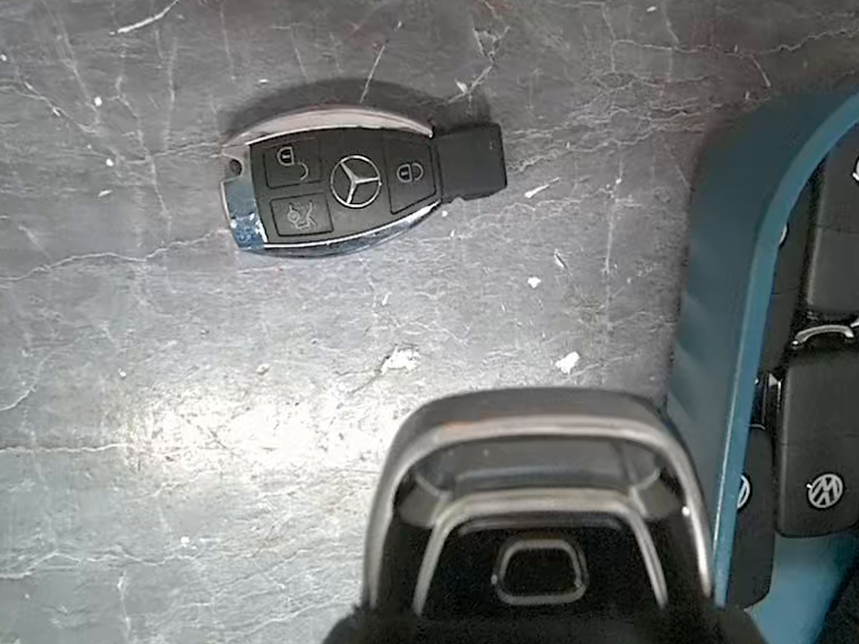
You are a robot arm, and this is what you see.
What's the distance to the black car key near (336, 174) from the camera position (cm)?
Its depth is about 19.7 cm.
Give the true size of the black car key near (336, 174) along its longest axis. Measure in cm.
I'd guess 7.2 cm.
